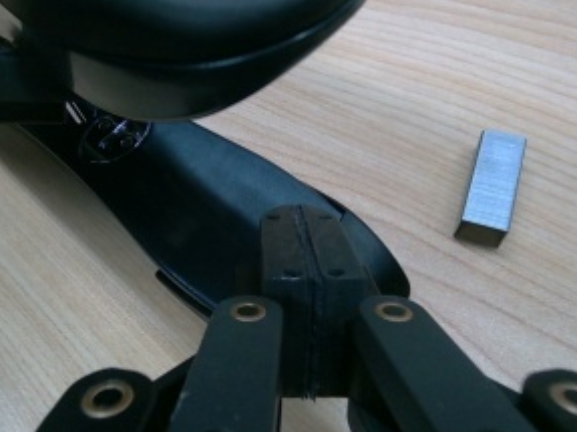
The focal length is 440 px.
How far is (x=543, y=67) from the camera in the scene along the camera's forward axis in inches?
6.46

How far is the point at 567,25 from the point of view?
0.570 feet

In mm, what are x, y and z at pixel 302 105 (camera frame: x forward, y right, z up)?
(169, 5, 43)

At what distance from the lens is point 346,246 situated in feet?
0.244

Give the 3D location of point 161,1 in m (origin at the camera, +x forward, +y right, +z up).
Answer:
(0.042, -0.012, 0.021)

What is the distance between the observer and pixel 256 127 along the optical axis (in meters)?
0.165

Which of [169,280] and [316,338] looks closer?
[316,338]

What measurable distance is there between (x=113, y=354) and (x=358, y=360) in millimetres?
87

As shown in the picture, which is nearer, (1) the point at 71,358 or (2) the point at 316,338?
(2) the point at 316,338

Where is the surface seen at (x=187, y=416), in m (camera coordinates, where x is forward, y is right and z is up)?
(0.044, -0.010, -0.020)

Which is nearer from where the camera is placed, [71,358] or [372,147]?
[71,358]

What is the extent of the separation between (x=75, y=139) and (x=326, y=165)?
9.0cm

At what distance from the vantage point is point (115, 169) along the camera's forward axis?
0.144 meters

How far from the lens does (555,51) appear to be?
16.8cm

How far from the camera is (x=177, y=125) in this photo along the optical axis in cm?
15.0

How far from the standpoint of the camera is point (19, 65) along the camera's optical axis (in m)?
0.074

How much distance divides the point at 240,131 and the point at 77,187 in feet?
0.215

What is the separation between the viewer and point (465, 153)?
0.488ft

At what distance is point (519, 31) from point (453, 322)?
0.403 ft

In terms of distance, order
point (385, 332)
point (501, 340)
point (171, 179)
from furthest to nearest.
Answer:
1. point (171, 179)
2. point (501, 340)
3. point (385, 332)

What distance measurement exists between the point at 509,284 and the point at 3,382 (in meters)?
0.150

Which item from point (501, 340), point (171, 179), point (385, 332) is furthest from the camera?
point (171, 179)
